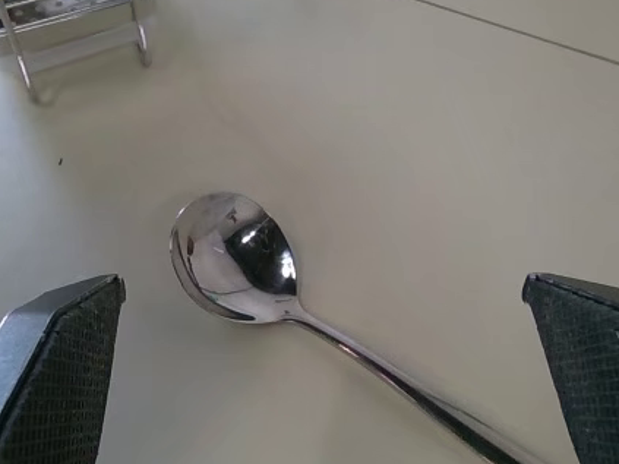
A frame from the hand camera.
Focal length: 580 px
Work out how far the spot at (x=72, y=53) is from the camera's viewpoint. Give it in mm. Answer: Approximately 254 millimetres.
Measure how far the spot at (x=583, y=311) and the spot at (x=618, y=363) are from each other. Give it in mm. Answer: Approximately 11 millimetres.
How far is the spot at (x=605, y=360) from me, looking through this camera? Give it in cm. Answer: Approximately 8.4 centimetres.
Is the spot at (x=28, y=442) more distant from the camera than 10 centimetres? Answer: No.
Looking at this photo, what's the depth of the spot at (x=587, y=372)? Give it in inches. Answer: Approximately 3.5 inches.
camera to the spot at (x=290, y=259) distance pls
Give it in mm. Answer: Approximately 205 millimetres.
